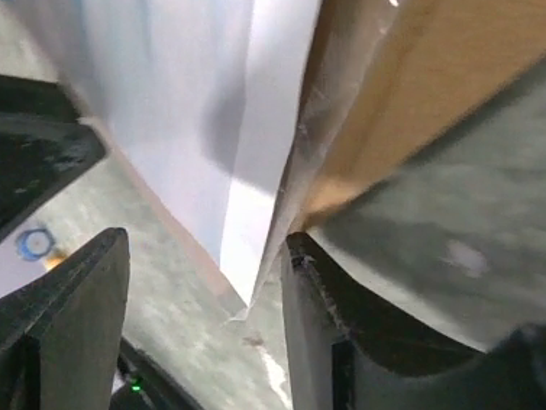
Q: distance between the surface at <162, 346> and the surface at <254, 174>?
Answer:
12 inches
Compute the depth difference, the surface at <162, 346> minus the surface at <254, 174>.
Answer:
11 inches
So how far away from us is the surface at <232, 252> in this picture?
Answer:
7 inches
Between the surface at <268, 155> and the surface at <118, 209>, how far is it?
Answer:
7 inches
what is distance of the surface at <268, 155> to the camera
Answer:
5 inches
